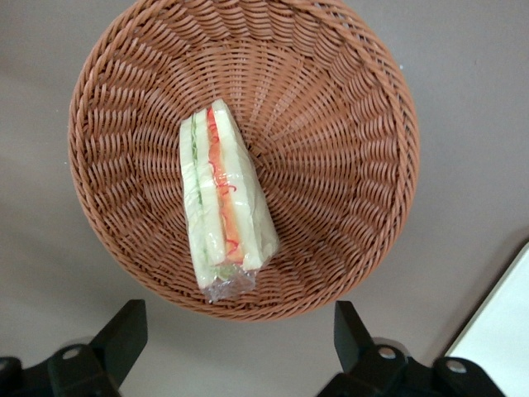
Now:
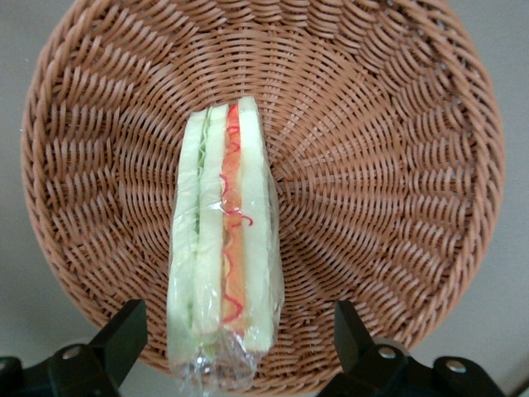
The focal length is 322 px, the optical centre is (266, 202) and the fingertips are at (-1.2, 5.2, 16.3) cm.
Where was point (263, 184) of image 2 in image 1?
[239, 161]
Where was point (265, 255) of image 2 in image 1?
[248, 208]
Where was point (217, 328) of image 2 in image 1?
[223, 259]
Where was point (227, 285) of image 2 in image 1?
[226, 233]
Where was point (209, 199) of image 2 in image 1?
[204, 180]
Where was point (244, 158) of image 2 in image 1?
[222, 145]
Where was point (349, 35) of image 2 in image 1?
[281, 35]
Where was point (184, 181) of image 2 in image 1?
[186, 171]
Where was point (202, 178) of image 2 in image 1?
[197, 166]
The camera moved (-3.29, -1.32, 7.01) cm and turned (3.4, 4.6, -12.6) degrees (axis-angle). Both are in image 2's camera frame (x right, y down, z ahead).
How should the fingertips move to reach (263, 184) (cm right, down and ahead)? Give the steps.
Match in image 1: (239, 161)
Lens distortion: small
With the camera's turn undone = (239, 161) rotated by (-3.4, -4.6, 12.6) degrees = (221, 172)
Parallax in x = 221 - 263 = -42 px
Pixels from centre = 221 - 266 = -45 px
Depth = (focal length * move right - pixels from centre * move ahead) / parallax = (322 * (-3.29) - (-45) * 7.01) / (-42) = (-1059.38 - (-315.45)) / (-42) = -743.93 / (-42) = 17.7 cm
Right of the camera = (x - centre x) * depth / focal length = (263 - 266) * 17.7 / 322 = -0.2 cm
Down from the camera = (y - centre y) * depth / focal length = (184 - 202) * 17.7 / 322 = -1.0 cm
From the fingertips = (right, down, depth) - fingertips = (-0.2, -1.0, 17.7) - (-1.2, 5.2, 16.3) = (1.0, -6.2, 1.4) cm
Between the fingers? no
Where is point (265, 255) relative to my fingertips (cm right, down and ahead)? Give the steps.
Match in image 1: (248, 208)
Lens distortion: small
With the camera's turn undone = (248, 208) rotated by (-3.4, -4.6, 12.6) degrees = (219, 220)
Parallax in x = 219 - 265 = -46 px
Pixels from centre = 219 - 266 = -47 px
Depth = (focal length * move right - pixels from centre * move ahead) / parallax = (322 * (-3.29) - (-47) * 7.01) / (-46) = (-1059.38 - (-329.47)) / (-46) = -729.91 / (-46) = 15.9 cm
Right of the camera = (x - centre x) * depth / focal length = (265 - 266) * 15.9 / 322 = 0.0 cm
Down from the camera = (y - centre y) * depth / focal length = (255 - 202) * 15.9 / 322 = 2.6 cm
From the fingertips = (right, down, depth) - fingertips = (0.0, 2.6, 15.9) - (-1.2, 5.2, 16.3) = (1.2, -2.6, -0.4) cm
Between the fingers? no
